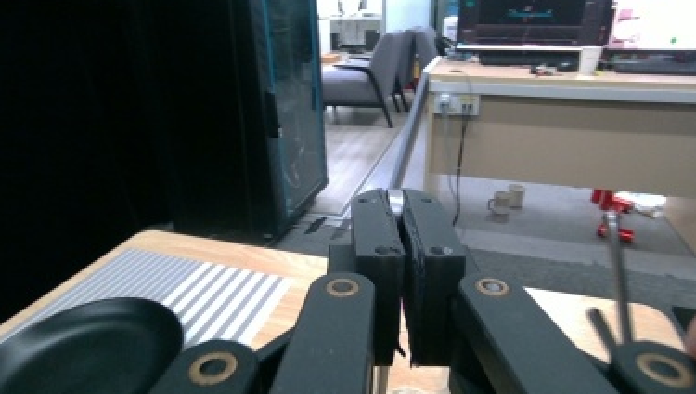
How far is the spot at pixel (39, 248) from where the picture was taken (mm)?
1238 mm.
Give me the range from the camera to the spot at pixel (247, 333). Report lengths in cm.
48.7 cm.
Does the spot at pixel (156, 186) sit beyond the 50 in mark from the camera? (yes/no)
Yes.
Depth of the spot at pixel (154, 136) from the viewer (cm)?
154.4 cm.
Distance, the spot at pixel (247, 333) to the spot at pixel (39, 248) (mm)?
1106 mm.
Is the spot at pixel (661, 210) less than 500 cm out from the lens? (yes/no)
Yes.
